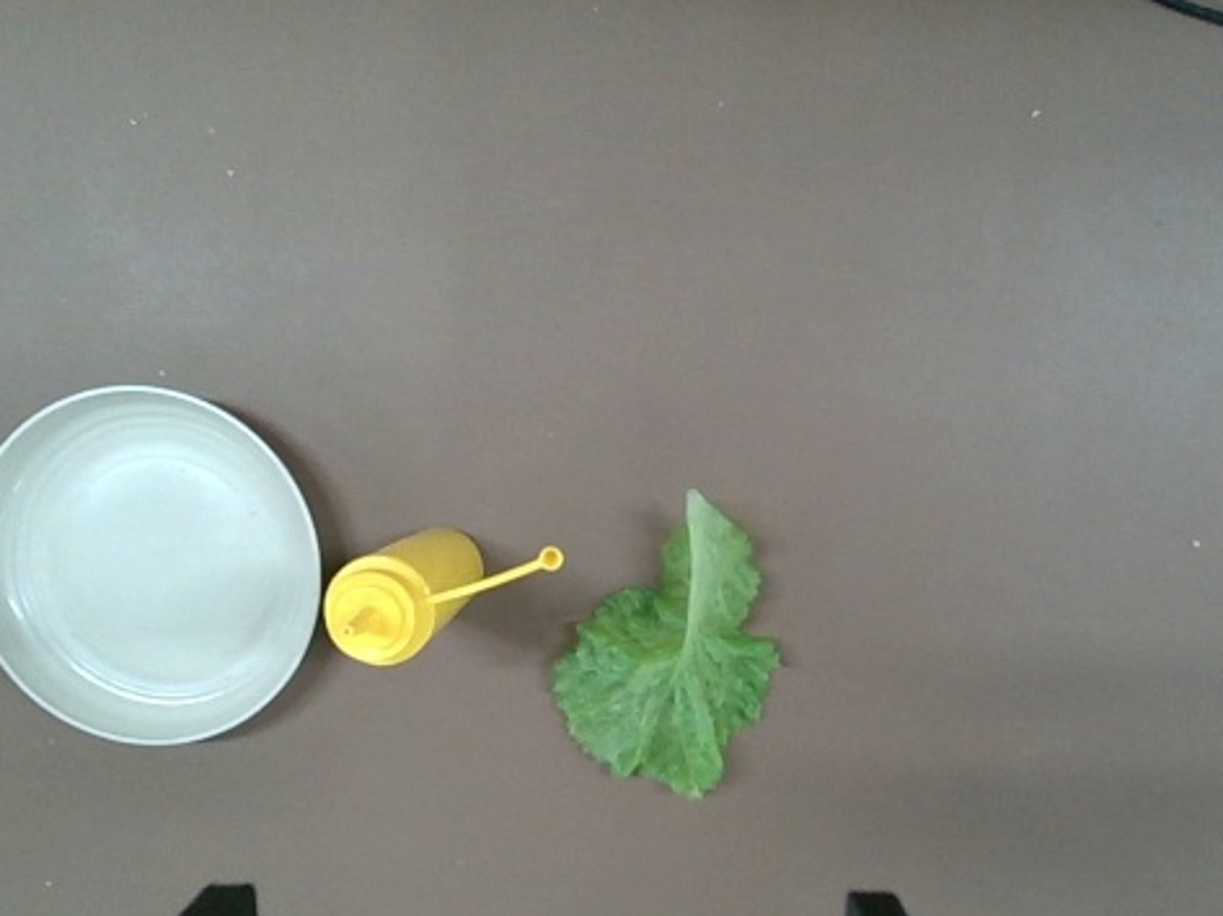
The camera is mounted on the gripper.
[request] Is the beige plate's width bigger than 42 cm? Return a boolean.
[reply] False
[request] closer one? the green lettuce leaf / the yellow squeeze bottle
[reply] yellow squeeze bottle
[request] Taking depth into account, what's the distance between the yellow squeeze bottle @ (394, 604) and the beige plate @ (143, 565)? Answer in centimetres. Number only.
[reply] 23.4
